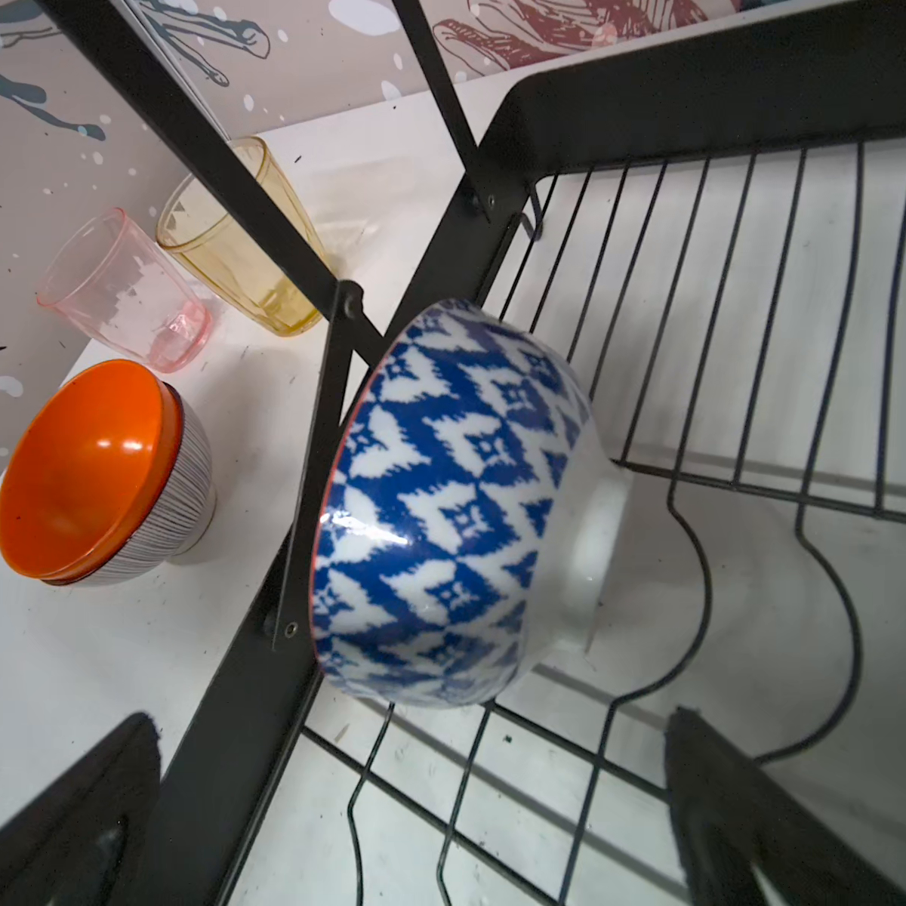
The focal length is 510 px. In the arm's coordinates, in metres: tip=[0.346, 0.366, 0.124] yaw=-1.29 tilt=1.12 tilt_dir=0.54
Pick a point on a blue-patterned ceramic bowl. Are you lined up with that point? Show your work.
Blue-patterned ceramic bowl: at (476, 488)
Going straight down, the gripper lands at: (532, 763)
Gap right in the picture ≈ 0.019 m (measured in the arm's xy plane; from this camera angle, the point appears left of the landing spot)
Gap up in the picture ≈ 0.043 m
Picture right, in the arm's axes = (cos(yaw), sin(yaw)) = (cos(-1.29), sin(-1.29)) = (0.277, -0.961)
Picture up, in the arm's axes = (-sin(yaw), cos(yaw)) = (0.961, 0.277)
Move = gap right * picture right + gap up * picture up = 0.019 * (0.277, -0.961) + 0.043 * (0.961, 0.277) = (0.047, -0.006) m
Target = tip + move = (0.346, 0.366) + (0.047, -0.006) = (0.393, 0.360) m
Distance to move = sqrt(0.047^2 + (-0.006)^2) = 0.047 m
Lined up (within 0.02 m)? 0.047 >= 0.02, so no
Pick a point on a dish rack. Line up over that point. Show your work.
Dish rack: at (803, 218)
Going straight down, the gripper lands at: (532, 763)
Gap right in the picture ≈ 0.132 m
Gap up in the picture ≈ 0.167 m
Picture right, in the arm's axes = (cos(yaw), sin(yaw)) = (cos(-1.29), sin(-1.29)) = (0.277, -0.961)
Picture up, in the arm's axes = (-sin(yaw), cos(yaw)) = (0.961, 0.277)
Move = gap right * picture right + gap up * picture up = 0.132 * (0.277, -0.961) + 0.167 * (0.961, 0.277) = (0.197, -0.081) m
Target = tip + move = (0.346, 0.366) + (0.197, -0.081) = (0.543, 0.285) m
Distance to move = sqrt(0.197^2 + (-0.081)^2) = 0.213 m
Lined up before moving (within 0.02 m)? 0.213 >= 0.02, so no
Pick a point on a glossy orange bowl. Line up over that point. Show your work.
Glossy orange bowl: at (93, 511)
Going straight down, the gripper lands at: (532, 763)
Gap right in the picture ≈ -0.237 m
Gap up in the picture ≈ 0.124 m
Picture right, in the arm's axes = (cos(yaw), sin(yaw)) = (cos(-1.29), sin(-1.29)) = (0.277, -0.961)
Picture up, in the arm's axes = (-sin(yaw), cos(yaw)) = (0.961, 0.277)
Move = gap right * picture right + gap up * picture up = -0.237 * (0.277, -0.961) + 0.124 * (0.961, 0.277) = (0.054, 0.262) m
Target = tip + move = (0.346, 0.366) + (0.054, 0.262) = (0.400, 0.628) m
Distance to move = sqrt(0.054^2 + 0.262^2) = 0.268 m
Lined up before moving (within 0.02 m)? 0.268 >= 0.02, so no
